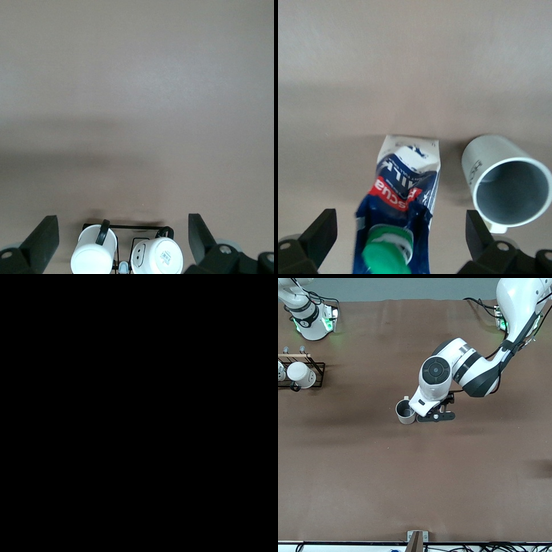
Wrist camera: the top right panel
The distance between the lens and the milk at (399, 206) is 6.7 inches.
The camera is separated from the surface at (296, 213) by 14.2 inches.
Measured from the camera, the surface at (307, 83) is 11.8 inches away.
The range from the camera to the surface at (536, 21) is 10.5 inches.
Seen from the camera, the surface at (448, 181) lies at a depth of 13.1 inches.
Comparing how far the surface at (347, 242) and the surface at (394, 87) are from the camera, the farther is the surface at (347, 242).
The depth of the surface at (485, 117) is 11.9 inches.
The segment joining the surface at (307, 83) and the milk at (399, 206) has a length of 8.9 inches.
